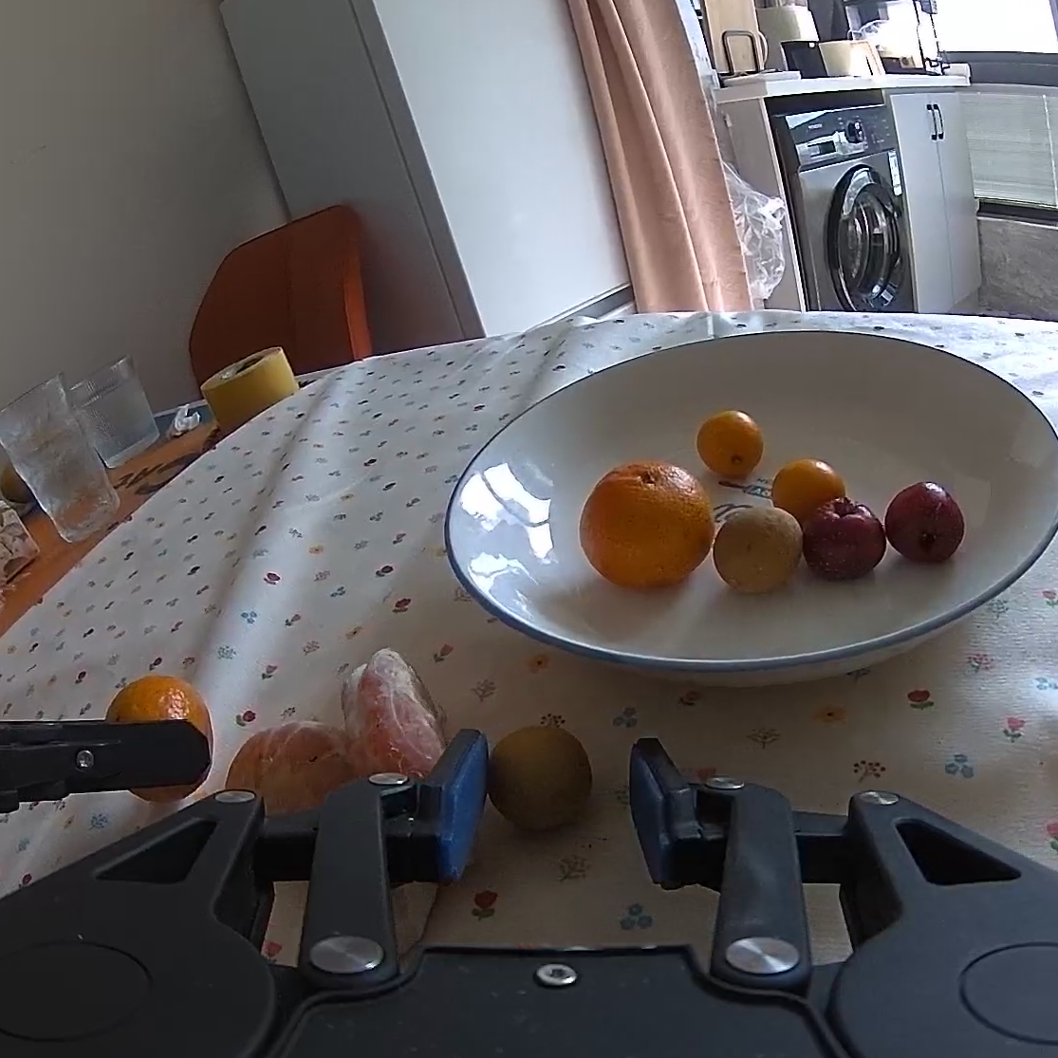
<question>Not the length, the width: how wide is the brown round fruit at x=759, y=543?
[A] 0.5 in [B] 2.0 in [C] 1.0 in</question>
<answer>[C]</answer>
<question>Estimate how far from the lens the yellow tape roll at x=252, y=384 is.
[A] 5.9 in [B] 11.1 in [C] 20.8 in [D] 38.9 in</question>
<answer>[C]</answer>
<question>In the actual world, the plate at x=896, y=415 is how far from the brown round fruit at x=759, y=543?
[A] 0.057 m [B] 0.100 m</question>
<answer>[B]</answer>
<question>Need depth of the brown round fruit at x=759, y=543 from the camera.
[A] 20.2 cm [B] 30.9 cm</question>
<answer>[A]</answer>
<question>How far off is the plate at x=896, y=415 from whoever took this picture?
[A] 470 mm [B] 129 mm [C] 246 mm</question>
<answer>[C]</answer>
